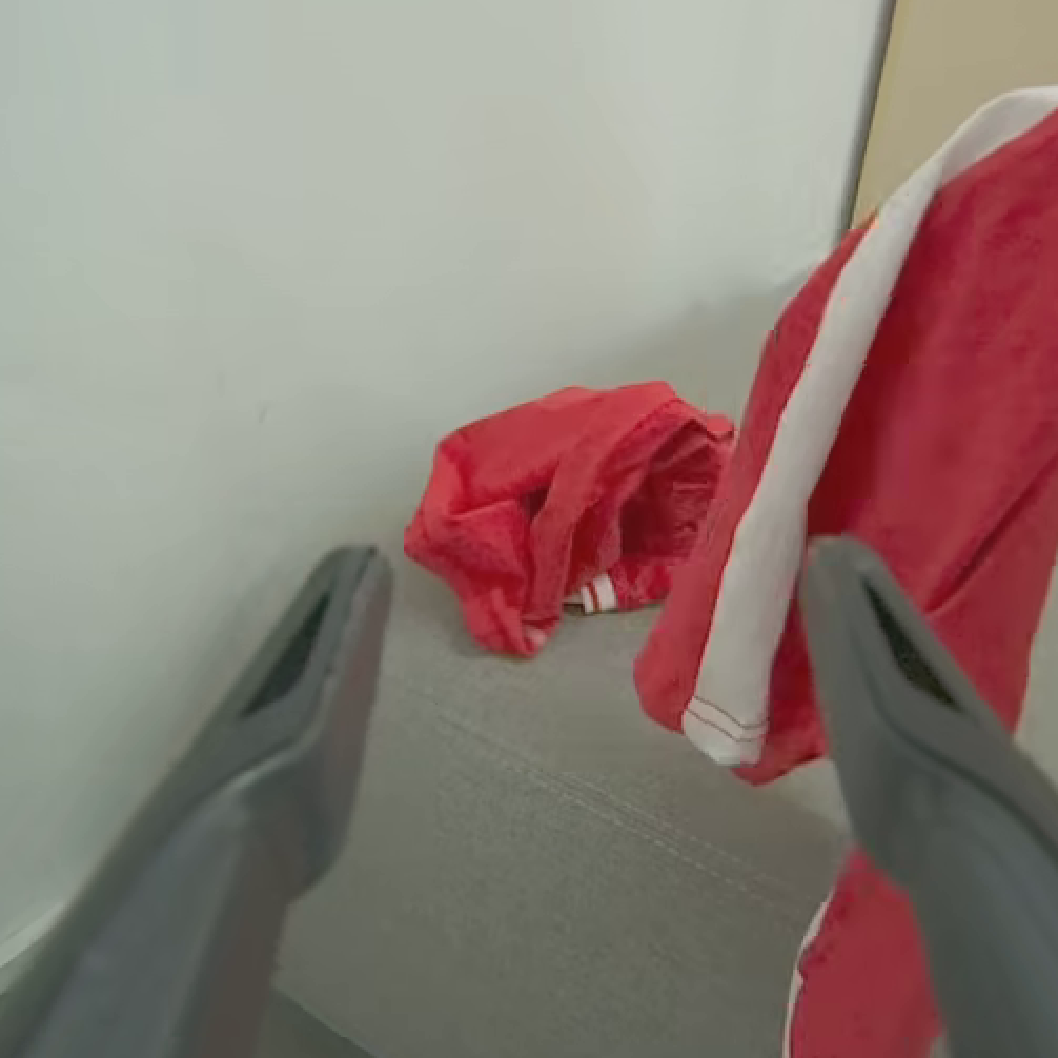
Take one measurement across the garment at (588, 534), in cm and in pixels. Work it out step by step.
Actual span ~ 12.1 cm
Endpoints: (531, 402), (620, 608)
Span in pixels = sqrt((620 - 531)**2 + (608 - 402)**2) = 224 px
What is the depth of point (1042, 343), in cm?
22.4
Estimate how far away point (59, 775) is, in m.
0.656
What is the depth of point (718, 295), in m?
1.333
